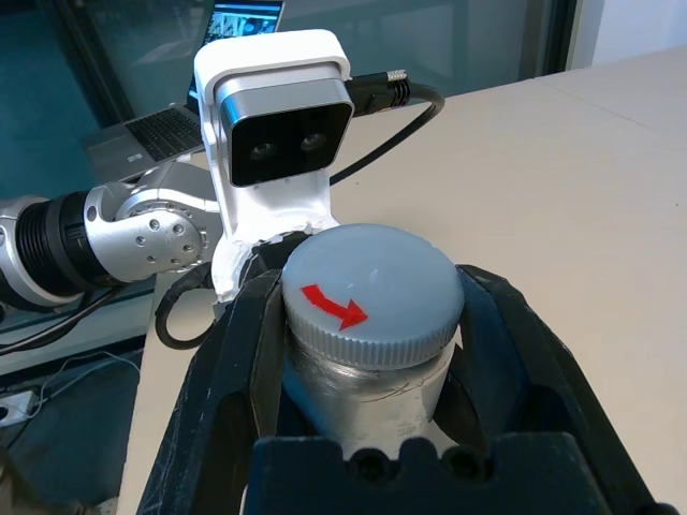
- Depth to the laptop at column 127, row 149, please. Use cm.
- About 69 cm from the camera.
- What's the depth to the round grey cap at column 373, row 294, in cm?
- It's about 11 cm away.
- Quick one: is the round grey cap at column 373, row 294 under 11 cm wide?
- Yes.
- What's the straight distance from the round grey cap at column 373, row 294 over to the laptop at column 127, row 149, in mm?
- Roughly 697 mm.
